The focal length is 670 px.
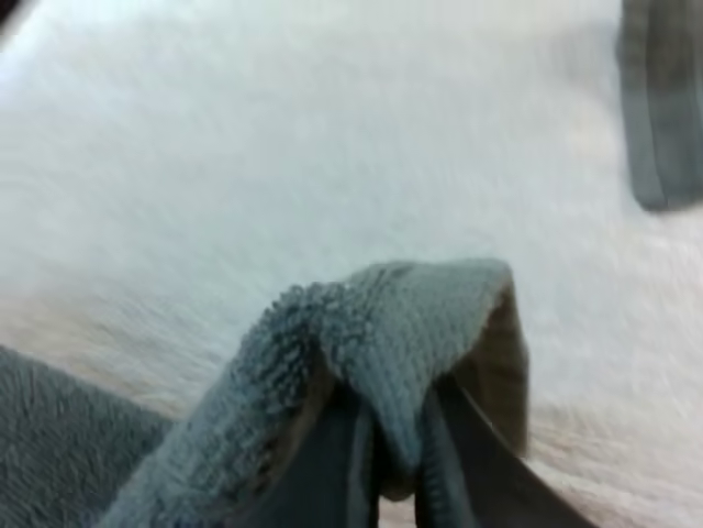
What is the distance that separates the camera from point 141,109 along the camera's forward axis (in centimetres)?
59.4

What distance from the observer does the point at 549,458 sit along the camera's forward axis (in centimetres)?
37.6

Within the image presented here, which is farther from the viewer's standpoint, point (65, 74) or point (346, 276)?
point (65, 74)

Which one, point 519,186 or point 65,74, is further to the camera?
point 65,74

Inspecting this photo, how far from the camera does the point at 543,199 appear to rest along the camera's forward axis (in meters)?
0.458

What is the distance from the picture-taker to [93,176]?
0.567 meters

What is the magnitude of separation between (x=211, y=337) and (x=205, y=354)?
0.52 inches

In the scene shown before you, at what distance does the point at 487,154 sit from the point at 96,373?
1.046 ft

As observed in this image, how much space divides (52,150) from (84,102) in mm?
55

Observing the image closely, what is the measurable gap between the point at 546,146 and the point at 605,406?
0.627 feet

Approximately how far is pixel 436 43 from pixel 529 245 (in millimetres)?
208

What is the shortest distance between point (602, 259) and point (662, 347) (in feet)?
0.217

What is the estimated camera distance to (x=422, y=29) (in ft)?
1.848

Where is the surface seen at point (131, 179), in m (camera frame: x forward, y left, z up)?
(0.555, 0.188, 0.078)

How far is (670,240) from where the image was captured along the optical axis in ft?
1.385

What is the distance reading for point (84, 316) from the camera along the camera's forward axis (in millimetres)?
499

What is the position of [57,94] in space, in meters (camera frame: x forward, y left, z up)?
(0.630, 0.282, 0.168)

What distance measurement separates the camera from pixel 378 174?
501 millimetres

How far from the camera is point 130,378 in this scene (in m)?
0.464

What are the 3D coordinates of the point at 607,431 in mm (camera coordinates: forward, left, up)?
(376, -139, -88)
